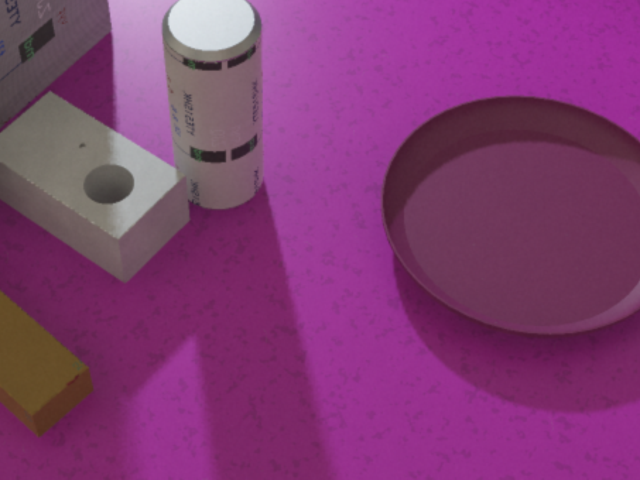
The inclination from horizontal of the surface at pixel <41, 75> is 90°.
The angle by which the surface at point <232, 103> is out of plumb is 0°.
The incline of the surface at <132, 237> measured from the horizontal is 89°.
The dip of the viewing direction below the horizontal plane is 54°.
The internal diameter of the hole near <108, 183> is 29 mm.
